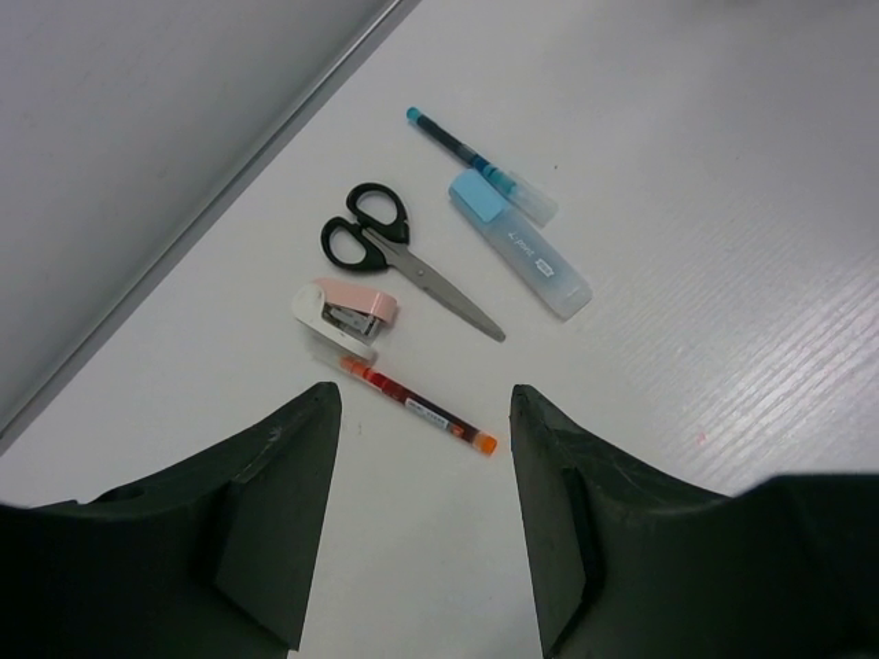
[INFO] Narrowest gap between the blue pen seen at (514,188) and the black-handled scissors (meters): 0.043
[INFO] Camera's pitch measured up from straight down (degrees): 29
